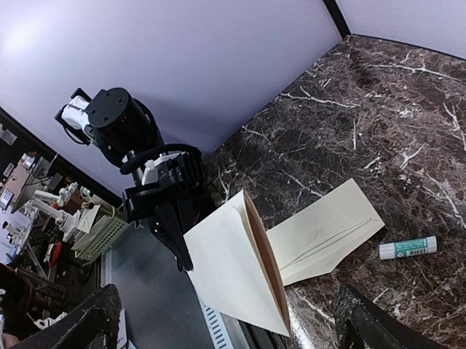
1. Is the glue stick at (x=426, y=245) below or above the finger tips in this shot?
Above
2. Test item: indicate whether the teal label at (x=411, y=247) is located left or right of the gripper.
Right
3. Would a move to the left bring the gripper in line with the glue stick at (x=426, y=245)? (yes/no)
No
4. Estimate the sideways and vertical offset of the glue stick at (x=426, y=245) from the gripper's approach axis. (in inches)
11 inches to the right, 4 inches down
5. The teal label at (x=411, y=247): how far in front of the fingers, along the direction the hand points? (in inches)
Roughly 6 inches
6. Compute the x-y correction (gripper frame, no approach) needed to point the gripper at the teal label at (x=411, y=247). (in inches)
10 inches to the right, 5 inches down
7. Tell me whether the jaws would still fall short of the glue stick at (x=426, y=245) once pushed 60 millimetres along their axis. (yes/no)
Yes
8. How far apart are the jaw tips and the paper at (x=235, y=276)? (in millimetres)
Roughly 79 millimetres
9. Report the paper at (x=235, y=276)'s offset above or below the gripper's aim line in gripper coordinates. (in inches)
2 inches down
